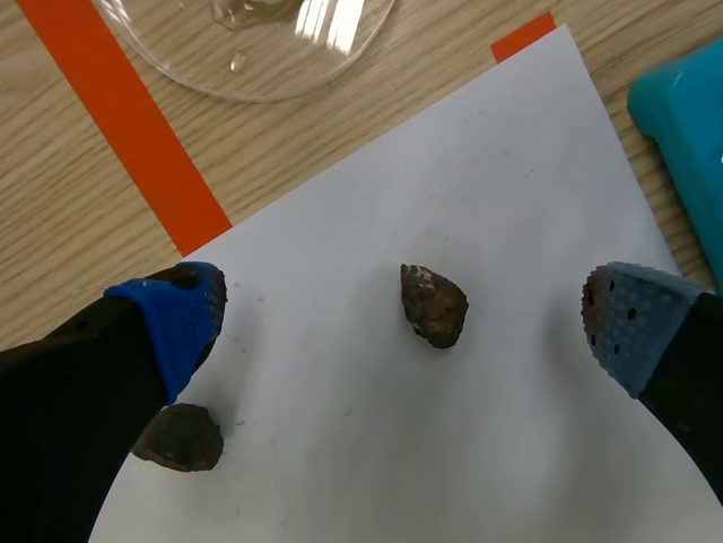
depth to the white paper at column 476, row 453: 15.7 centimeters
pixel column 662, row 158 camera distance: 13.6 centimeters
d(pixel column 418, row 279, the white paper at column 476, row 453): 7.1 centimeters
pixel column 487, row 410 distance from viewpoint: 15.3 centimeters
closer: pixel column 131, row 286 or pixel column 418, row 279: Pixel column 131, row 286
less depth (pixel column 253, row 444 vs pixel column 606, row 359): Pixel column 606, row 359
